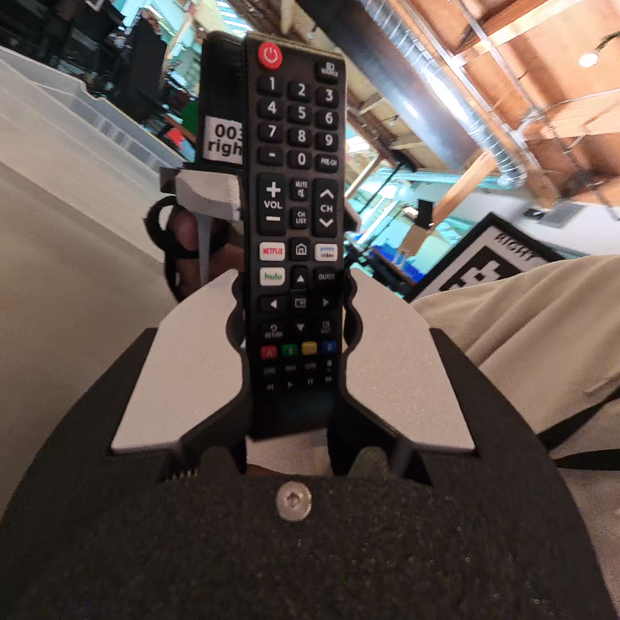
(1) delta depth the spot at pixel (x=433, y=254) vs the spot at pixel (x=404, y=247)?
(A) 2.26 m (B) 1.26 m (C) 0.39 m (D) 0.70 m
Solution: A
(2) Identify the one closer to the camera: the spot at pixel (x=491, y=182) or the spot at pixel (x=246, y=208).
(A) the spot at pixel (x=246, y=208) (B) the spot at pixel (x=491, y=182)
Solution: A
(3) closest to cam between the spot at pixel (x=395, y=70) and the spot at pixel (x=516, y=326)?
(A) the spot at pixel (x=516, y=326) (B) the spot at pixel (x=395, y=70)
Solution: A
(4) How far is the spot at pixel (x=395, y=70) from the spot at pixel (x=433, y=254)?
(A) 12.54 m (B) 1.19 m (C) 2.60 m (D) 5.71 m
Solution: C
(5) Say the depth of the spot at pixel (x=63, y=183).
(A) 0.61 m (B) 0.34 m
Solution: B
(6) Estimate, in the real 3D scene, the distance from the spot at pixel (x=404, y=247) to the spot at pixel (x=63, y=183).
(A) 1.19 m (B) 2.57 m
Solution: B
